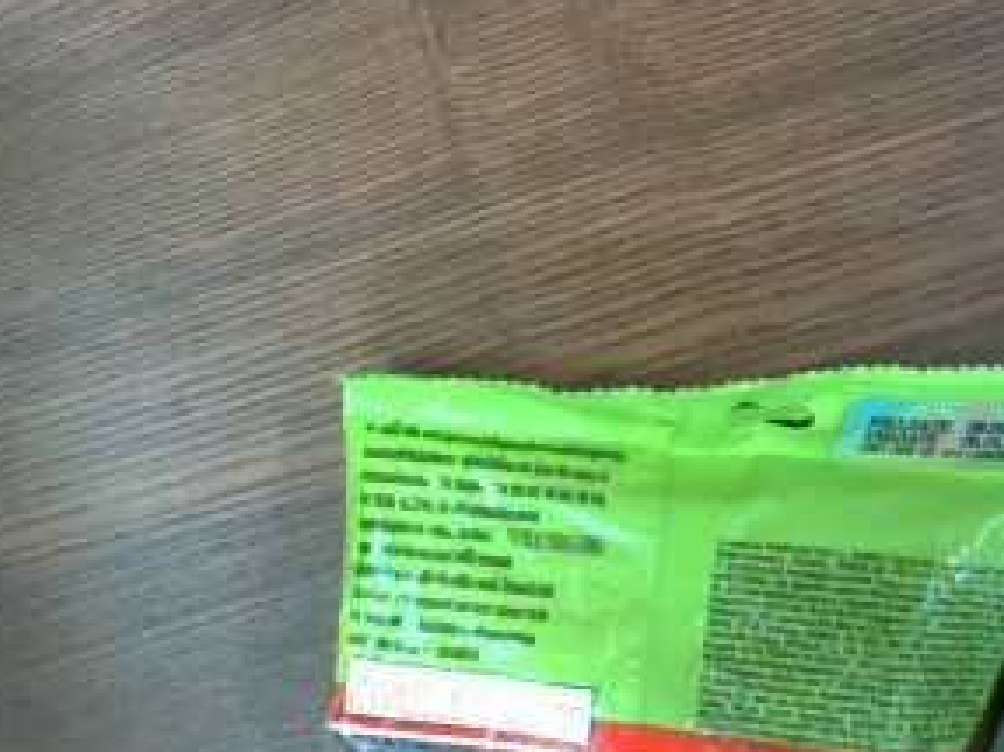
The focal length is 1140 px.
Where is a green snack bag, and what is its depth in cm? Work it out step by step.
Position in the image: (683, 582)
Edge pixels: (338, 692), (962, 740)
Apparent size = √((962 - 338)² + (740 - 692)²) = 626 px
Physical size ≈ 12.1 cm
Distance = focal length · physical size / apparent size = 1140 · 12.1 / 626 = 22.0 cm
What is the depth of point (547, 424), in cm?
22.3
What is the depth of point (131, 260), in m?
0.257
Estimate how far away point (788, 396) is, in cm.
21.4
